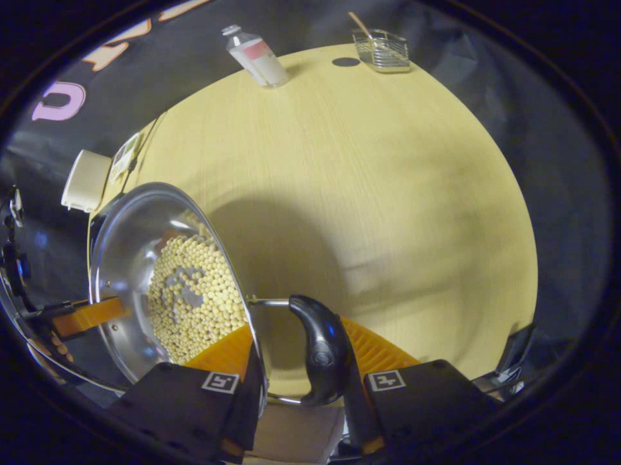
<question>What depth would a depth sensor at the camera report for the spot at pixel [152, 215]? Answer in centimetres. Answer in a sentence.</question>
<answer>I'd estimate 17.2 centimeters.</answer>
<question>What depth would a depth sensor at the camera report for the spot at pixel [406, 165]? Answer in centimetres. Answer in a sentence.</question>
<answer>I'd estimate 16.1 centimeters.</answer>
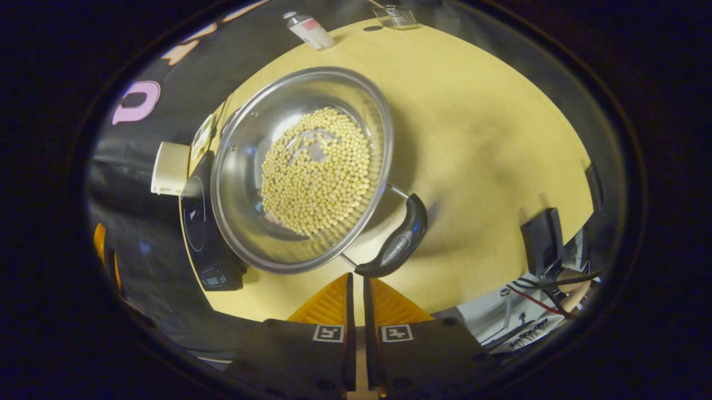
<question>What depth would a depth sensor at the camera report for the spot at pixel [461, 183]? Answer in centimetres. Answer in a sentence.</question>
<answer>I'd estimate 17.1 centimeters.</answer>
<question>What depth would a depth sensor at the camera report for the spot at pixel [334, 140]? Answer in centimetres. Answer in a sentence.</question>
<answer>I'd estimate 22.4 centimeters.</answer>
